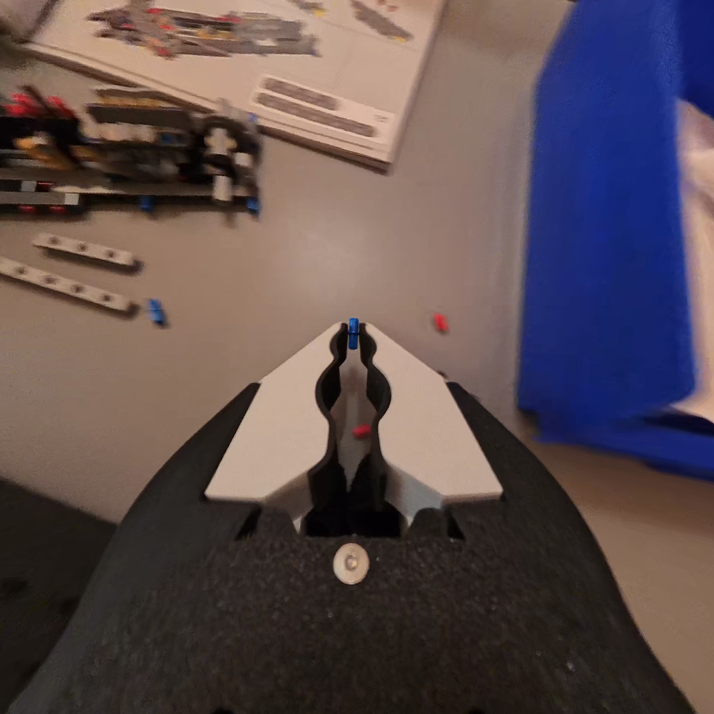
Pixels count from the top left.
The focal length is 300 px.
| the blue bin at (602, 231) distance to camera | 12.9 cm |
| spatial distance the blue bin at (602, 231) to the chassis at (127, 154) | 25.6 cm |
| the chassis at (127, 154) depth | 17.8 cm |
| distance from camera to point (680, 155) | 9.8 cm |
